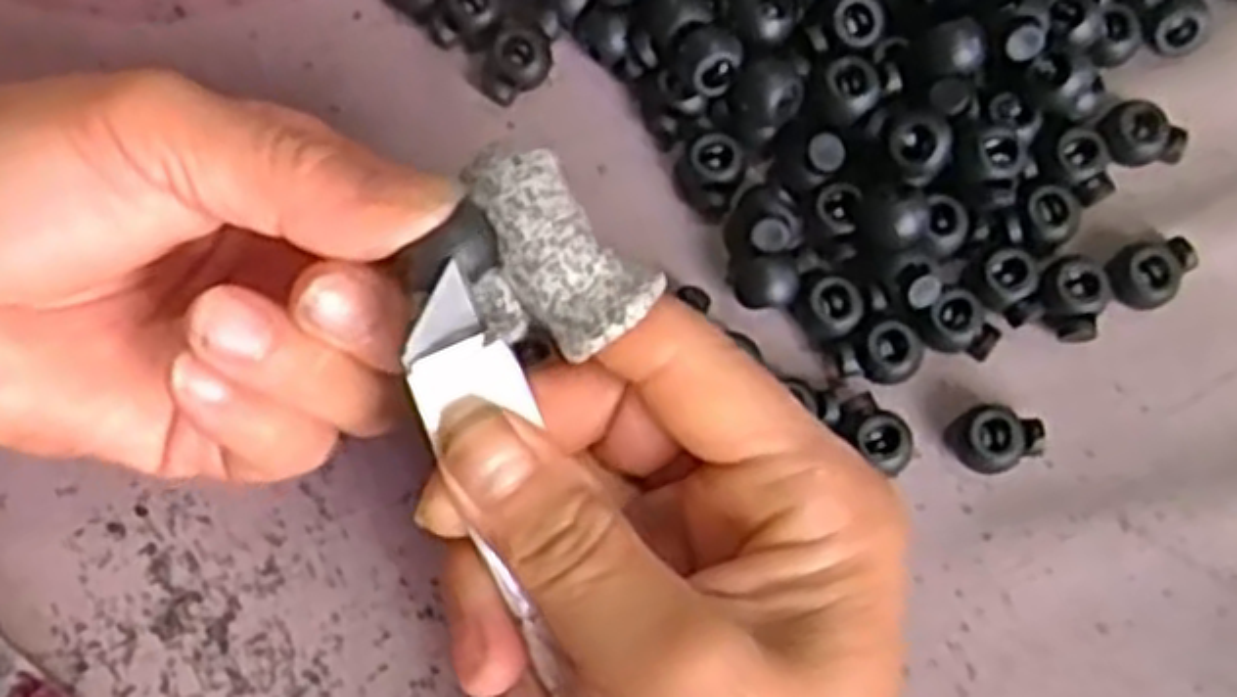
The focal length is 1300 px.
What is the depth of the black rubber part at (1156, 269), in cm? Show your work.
Opposite edges: (1105, 265), (1196, 265)
Actual size ≈ 2.1 cm
Size in the image = 1196 - 1105 = 91 px
Distance from the camera = focal length × actual size / size in the image = 1300 × 2.1 / 91 = 30.0 cm
